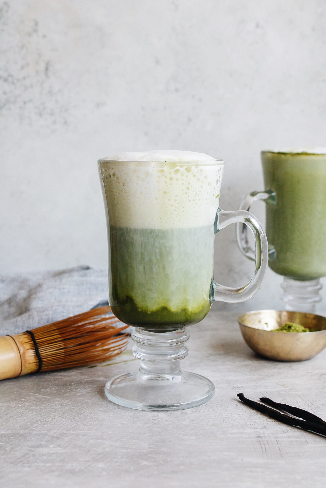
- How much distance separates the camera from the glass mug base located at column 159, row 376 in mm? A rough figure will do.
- About 475 millimetres.
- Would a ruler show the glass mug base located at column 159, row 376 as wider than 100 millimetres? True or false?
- False.
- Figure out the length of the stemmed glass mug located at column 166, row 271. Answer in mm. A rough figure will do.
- About 150 millimetres.
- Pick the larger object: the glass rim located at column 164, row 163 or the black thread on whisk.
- The glass rim.
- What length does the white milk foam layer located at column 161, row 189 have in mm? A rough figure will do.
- About 65 millimetres.
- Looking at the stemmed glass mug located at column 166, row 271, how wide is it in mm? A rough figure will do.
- About 90 millimetres.
